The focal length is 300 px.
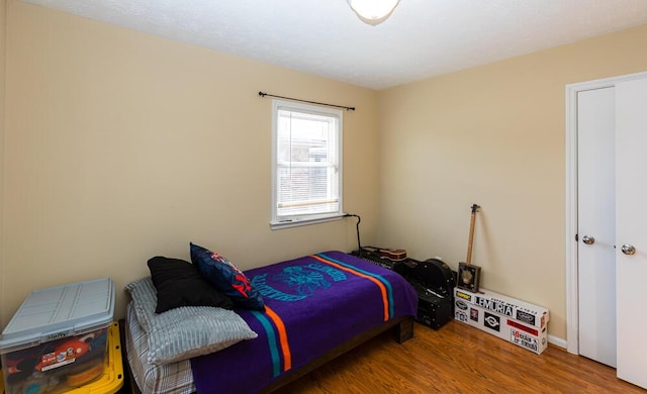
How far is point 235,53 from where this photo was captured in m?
2.68

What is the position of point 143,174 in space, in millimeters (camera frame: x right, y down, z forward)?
(-1418, -179, 2324)

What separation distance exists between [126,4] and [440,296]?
11.4 feet

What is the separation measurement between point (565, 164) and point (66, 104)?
3.84 metres

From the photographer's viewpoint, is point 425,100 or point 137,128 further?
point 425,100

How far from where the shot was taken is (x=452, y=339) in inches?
106

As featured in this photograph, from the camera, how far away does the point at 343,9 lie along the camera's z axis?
194cm

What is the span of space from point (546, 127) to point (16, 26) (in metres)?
3.96

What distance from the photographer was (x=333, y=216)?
356 centimetres

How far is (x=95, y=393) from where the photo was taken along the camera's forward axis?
1.45 metres

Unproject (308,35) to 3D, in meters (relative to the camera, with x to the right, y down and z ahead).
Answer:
(-0.12, -1.27, 2.33)

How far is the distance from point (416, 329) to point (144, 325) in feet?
7.71

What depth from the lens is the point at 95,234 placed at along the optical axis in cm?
215

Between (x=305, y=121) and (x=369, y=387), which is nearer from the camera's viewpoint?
(x=369, y=387)

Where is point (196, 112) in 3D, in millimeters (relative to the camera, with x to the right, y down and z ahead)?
(-1097, -730, 2559)

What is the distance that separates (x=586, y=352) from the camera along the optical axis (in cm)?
242

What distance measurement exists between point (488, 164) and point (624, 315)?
60.6 inches

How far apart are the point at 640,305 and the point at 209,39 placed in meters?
3.79

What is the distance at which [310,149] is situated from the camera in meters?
3.37

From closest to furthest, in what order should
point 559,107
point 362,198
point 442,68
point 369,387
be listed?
point 369,387 < point 559,107 < point 442,68 < point 362,198

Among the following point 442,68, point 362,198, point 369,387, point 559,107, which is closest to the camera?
point 369,387

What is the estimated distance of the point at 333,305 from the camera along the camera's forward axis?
216 centimetres

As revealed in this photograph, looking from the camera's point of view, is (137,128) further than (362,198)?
No
